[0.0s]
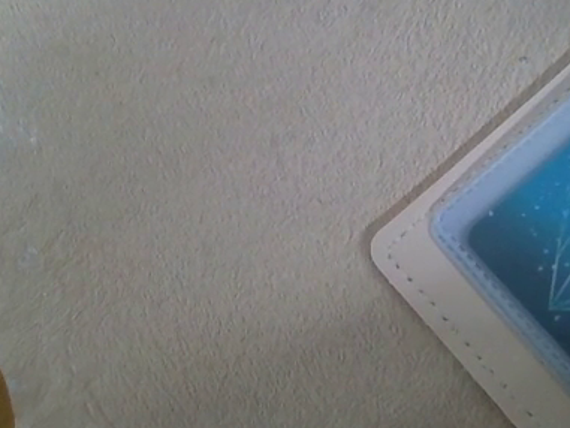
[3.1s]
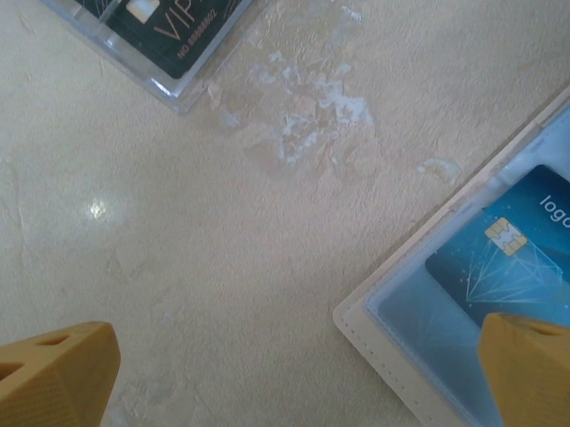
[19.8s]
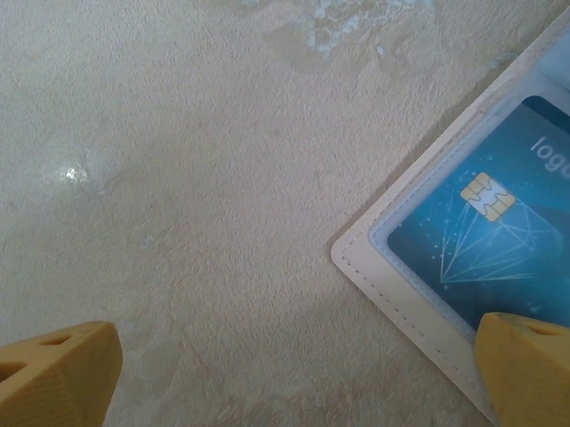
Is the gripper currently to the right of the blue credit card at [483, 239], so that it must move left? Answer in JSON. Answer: {"value": false}
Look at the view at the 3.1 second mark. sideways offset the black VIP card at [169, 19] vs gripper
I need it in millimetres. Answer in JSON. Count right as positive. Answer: {"right_mm": -51}
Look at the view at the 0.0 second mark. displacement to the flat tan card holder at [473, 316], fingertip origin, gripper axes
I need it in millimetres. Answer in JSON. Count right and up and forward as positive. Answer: {"right_mm": 32, "up_mm": 3, "forward_mm": 13}
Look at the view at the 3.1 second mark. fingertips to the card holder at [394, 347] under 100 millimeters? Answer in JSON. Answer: {"value": true}
